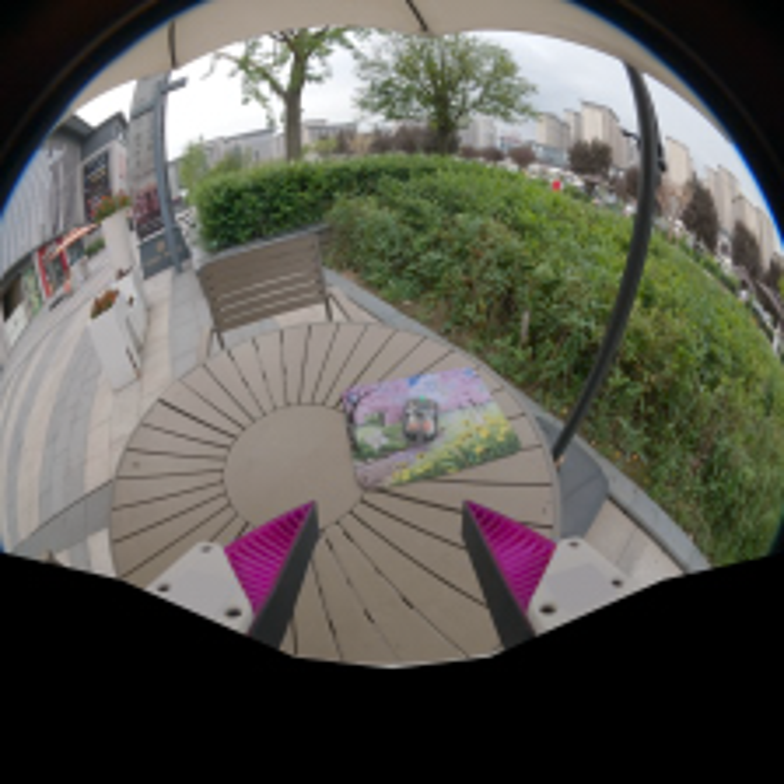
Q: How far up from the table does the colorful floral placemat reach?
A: 0.8 inches.
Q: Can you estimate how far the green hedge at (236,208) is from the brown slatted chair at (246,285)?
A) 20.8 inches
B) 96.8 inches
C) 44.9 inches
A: B)
